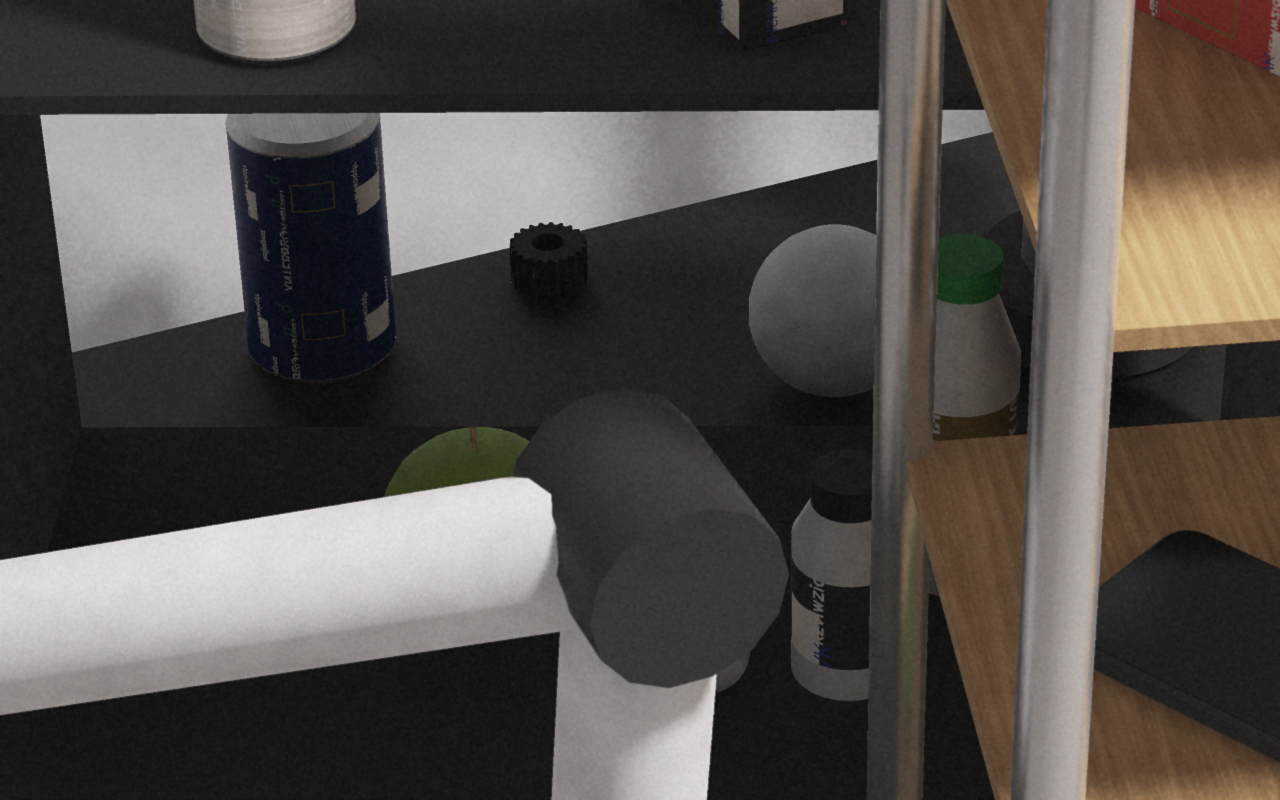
1. What's the distance from my viewpoint to the bottle @ (x=833, y=578)?
1.34 m
2. Please report the distance between the lens and the can @ (x=313, y=242).
1.53 m
3. Say how far the bottle @ (x=833, y=578) is from the can @ (x=313, y=242).
0.31 m
4. What's the depth to the ball @ (x=818, y=310)?
1.51 m
